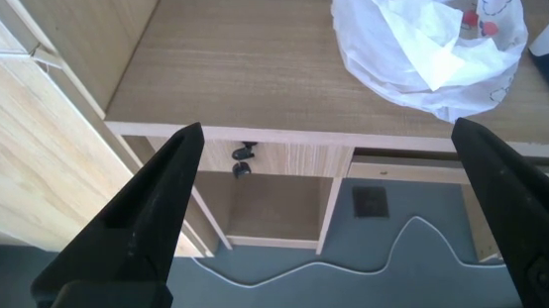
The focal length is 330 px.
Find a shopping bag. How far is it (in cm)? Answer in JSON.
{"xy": [425, 31], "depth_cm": 34.6}
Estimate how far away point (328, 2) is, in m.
0.530
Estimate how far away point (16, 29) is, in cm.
28.0
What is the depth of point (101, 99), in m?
0.385
